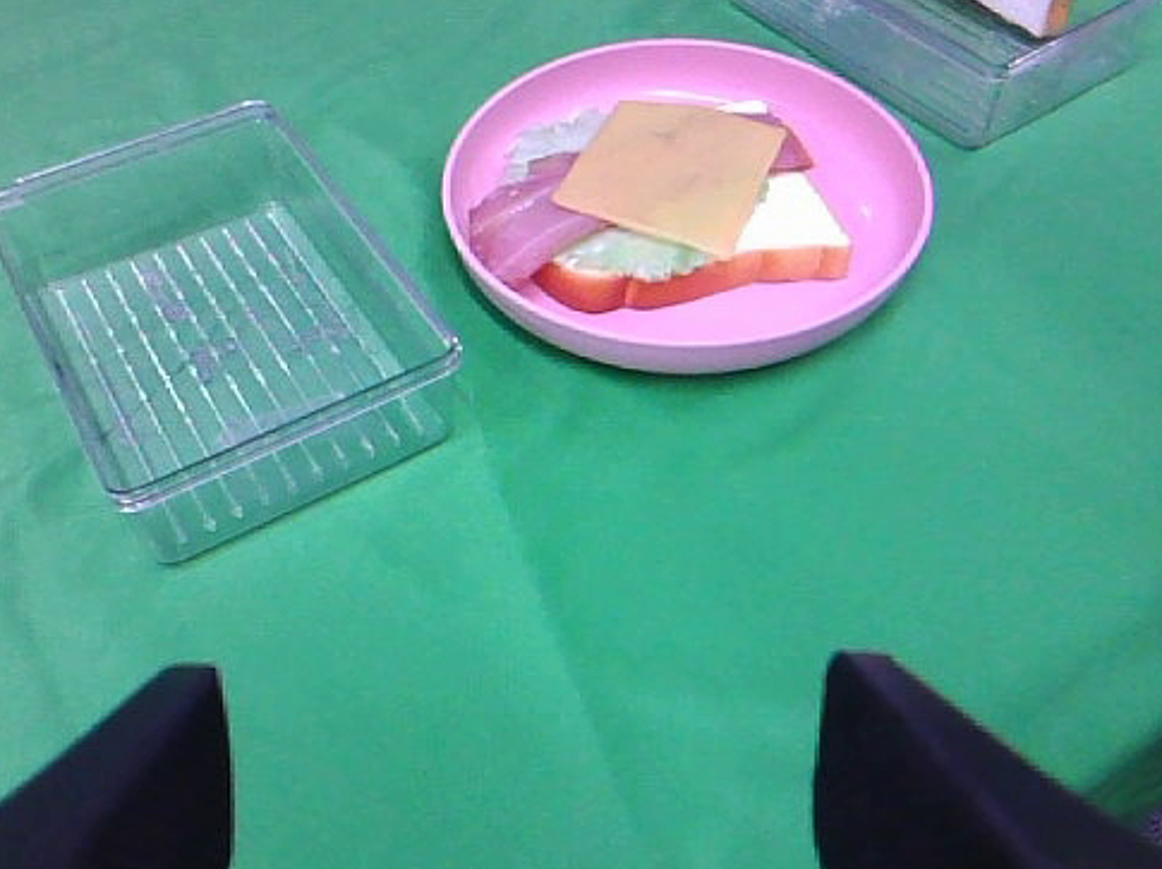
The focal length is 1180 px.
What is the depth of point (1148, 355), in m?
0.481
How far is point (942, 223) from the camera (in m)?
0.537
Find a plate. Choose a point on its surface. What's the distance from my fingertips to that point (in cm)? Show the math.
Where the fingertips would meet: at (516, 741), depth ≈ 12.1 cm
Plate: at (870, 173), depth ≈ 53.6 cm
Forward = object depth - fingertip depth = 53.6 - 12.1 = 41.5 cm
Right of the fingertips ≈ 15.9 cm
Down from the fingertips ≈ -14.8 cm
Total distance = √(forward² + right² + down²) = √(41.5² + 15.9² + (-14.8)²) = 46.8 cm
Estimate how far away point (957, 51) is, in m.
0.547
